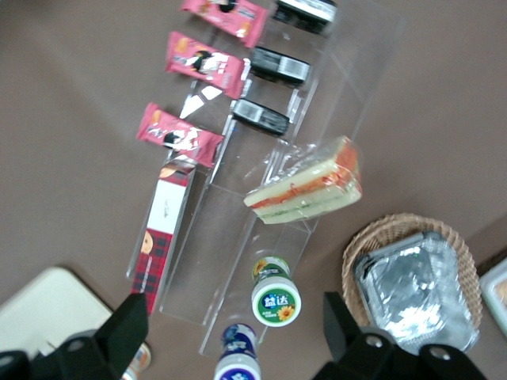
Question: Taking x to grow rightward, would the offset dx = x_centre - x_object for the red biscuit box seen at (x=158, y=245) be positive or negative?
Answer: positive

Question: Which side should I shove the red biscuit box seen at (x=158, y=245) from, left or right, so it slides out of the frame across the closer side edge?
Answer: right

